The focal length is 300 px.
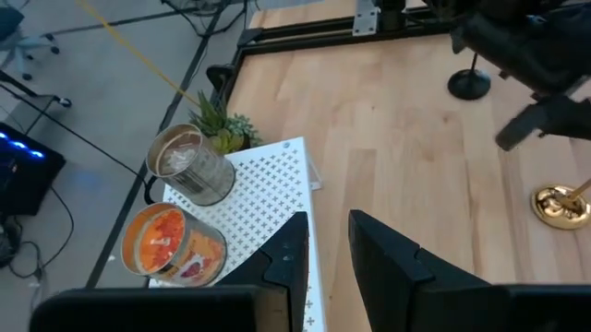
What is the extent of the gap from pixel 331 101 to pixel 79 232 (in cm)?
191.2

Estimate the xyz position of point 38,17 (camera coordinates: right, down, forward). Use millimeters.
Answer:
(-3109, -1817, 3548)

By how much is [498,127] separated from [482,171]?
8.8cm

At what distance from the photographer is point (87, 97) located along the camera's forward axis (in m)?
2.50

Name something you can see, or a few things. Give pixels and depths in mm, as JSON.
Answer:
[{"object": "black holder", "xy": [470, 85], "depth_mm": 534}]

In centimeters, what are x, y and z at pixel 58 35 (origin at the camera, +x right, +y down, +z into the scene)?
(-262.3, -146.1, 324.0)

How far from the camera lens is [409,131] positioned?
533 millimetres

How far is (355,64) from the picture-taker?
64.9 centimetres

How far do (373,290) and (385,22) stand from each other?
26.64 inches

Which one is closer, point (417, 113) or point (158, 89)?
point (417, 113)

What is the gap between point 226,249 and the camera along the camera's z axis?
0.37 meters

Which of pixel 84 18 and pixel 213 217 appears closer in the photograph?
pixel 213 217

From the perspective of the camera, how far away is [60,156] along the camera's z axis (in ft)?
7.19

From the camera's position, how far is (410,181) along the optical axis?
1.604ft

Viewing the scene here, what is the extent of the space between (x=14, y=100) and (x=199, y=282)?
329.1cm

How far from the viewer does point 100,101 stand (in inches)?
94.96

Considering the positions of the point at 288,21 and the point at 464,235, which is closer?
the point at 464,235

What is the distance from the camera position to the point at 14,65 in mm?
2968
